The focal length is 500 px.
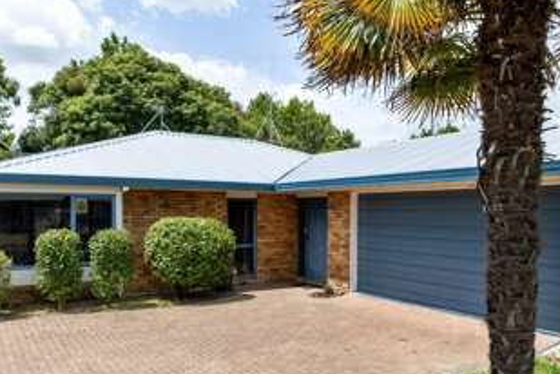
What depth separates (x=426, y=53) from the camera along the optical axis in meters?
4.92

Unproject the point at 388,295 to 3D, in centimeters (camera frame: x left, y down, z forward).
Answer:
(-261, 258, 1161)

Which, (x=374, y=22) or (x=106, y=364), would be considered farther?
(x=106, y=364)

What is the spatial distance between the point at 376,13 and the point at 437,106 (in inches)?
86.3

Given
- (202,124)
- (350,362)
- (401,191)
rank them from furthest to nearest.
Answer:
1. (202,124)
2. (401,191)
3. (350,362)

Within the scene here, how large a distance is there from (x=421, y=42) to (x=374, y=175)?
6333 mm

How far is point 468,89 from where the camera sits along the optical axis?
17.6ft

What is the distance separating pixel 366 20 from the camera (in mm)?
4132

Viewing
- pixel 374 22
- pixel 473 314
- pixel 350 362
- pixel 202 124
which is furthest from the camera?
pixel 202 124

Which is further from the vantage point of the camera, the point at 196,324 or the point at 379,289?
the point at 379,289

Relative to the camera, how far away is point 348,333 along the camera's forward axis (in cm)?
871

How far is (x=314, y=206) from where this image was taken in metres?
14.6

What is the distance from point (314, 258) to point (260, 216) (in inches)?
78.8

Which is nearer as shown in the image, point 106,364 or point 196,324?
point 106,364

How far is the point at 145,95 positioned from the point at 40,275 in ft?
74.0

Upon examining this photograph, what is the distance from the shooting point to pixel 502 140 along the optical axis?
368 centimetres

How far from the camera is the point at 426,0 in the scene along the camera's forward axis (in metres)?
3.69

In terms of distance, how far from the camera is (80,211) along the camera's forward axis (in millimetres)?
12129

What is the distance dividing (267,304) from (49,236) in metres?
4.85

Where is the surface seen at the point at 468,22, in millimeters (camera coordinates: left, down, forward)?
(-1650, -1414, 4358)

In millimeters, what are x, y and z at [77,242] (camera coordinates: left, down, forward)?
(4351, 1232, 11149)

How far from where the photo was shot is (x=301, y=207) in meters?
15.2

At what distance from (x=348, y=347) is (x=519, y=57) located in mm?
5483
